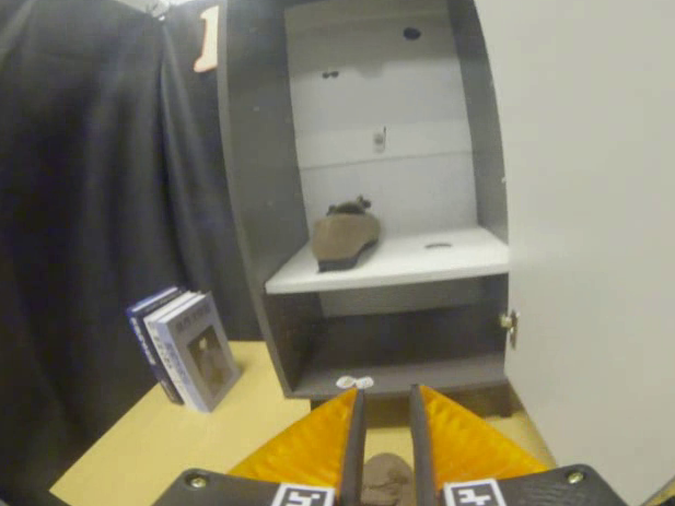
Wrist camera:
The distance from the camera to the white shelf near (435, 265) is 461 mm.
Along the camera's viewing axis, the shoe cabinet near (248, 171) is 461 mm out.
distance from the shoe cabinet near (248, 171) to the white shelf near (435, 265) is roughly 288 mm
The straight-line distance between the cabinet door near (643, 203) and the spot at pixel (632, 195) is 13 mm.
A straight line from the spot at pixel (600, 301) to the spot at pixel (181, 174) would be 997 mm long.
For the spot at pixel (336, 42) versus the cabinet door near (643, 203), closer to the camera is the cabinet door near (643, 203).
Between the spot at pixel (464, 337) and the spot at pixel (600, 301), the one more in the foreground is the spot at pixel (600, 301).
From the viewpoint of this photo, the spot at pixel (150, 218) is 886 mm away.
